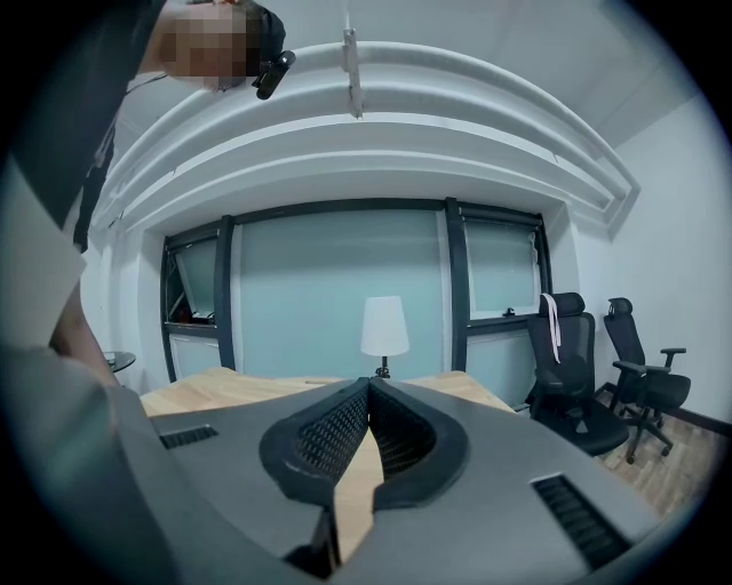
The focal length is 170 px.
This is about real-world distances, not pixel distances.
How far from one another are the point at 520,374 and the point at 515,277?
0.825 metres

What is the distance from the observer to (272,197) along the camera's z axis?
3.046ft

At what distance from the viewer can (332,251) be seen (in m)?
1.109

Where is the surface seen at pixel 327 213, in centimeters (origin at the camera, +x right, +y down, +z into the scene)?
(-27.6, -54.6, 111.0)

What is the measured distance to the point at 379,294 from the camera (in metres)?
1.103

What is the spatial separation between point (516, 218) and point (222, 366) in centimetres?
252.9

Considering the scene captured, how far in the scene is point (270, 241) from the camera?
1118 mm

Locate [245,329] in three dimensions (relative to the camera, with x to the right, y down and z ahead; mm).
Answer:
(-910, 277, 1115)

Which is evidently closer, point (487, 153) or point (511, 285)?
point (487, 153)

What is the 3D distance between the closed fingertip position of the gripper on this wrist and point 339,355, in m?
1.069

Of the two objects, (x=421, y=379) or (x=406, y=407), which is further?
(x=421, y=379)

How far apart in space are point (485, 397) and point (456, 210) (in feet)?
3.570

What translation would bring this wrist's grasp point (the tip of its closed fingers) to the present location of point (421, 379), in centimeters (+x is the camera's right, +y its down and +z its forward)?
(25.6, 35.4, 62.8)

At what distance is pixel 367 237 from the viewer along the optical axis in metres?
1.110

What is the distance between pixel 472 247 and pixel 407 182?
0.645m

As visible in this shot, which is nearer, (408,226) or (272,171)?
(272,171)

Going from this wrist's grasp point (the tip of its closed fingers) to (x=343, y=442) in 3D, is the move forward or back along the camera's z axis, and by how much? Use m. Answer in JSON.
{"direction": "back", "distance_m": 0.038}

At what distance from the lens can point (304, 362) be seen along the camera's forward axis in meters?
1.095

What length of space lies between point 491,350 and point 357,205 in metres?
1.417

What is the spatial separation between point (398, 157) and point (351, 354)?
121.3 centimetres

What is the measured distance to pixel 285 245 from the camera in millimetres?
1114

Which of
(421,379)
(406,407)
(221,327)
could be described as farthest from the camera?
(221,327)

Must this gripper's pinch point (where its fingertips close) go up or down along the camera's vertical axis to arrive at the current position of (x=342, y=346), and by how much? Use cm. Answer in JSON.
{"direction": "down", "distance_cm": 30.3}

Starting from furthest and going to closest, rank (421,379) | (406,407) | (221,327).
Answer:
(221,327)
(421,379)
(406,407)

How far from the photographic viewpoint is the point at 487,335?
1.099 meters

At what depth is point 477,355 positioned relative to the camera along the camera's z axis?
1097 mm

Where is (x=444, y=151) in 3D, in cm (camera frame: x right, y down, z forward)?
(45.0, -83.2, 80.2)
